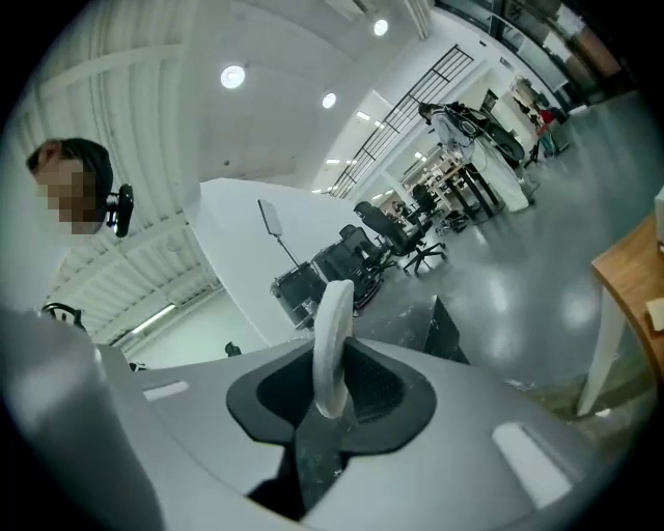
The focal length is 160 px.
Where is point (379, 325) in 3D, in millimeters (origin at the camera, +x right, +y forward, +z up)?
(132, 433, -183)

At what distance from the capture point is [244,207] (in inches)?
92.37

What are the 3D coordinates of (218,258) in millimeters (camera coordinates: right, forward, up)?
(-1084, 1275, 38)

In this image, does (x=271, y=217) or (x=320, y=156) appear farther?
(x=320, y=156)

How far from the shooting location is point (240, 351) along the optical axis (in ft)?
8.43

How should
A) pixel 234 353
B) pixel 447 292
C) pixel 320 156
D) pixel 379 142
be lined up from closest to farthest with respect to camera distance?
1. pixel 447 292
2. pixel 234 353
3. pixel 379 142
4. pixel 320 156

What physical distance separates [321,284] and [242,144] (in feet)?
17.04

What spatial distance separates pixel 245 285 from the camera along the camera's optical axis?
132.4cm

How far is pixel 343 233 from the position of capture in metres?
2.62

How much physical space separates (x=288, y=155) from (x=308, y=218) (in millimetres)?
4305

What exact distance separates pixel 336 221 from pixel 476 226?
2.67 m

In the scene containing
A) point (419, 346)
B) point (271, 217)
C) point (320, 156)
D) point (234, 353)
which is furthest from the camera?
point (320, 156)

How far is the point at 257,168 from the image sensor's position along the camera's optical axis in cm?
510.3

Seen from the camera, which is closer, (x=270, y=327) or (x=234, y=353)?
(x=270, y=327)

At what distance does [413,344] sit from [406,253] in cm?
171.0

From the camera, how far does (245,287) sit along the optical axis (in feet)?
4.31

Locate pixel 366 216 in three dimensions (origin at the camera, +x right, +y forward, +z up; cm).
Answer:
(38.1, 177.3, 54.6)

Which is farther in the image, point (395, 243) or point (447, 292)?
point (395, 243)

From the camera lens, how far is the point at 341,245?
246.6 cm

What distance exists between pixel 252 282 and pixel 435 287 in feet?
5.74

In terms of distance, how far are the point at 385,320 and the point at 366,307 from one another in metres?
1.76

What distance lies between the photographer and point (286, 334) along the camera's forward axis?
1.32 m

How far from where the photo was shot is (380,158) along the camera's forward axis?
4.72 metres
